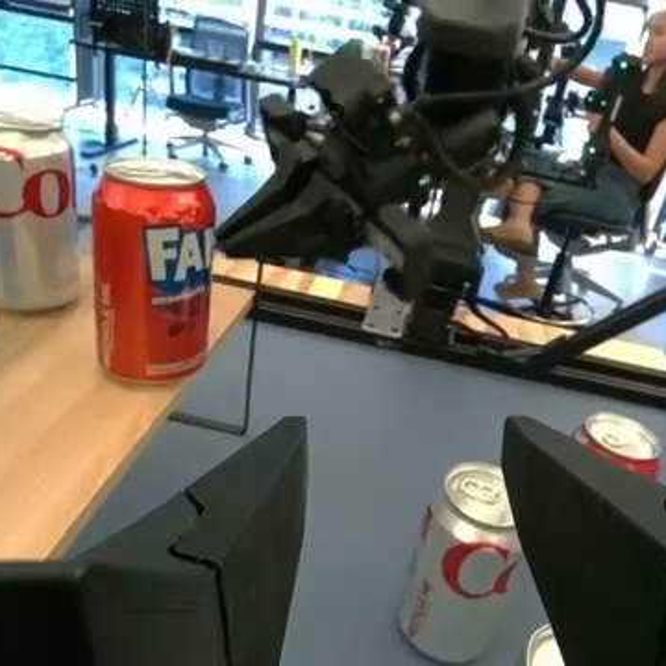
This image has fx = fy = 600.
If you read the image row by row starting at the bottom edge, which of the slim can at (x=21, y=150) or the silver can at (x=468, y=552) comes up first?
the silver can
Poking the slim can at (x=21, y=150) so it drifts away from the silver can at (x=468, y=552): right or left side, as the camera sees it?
right
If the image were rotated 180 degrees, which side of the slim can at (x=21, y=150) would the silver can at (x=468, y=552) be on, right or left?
left
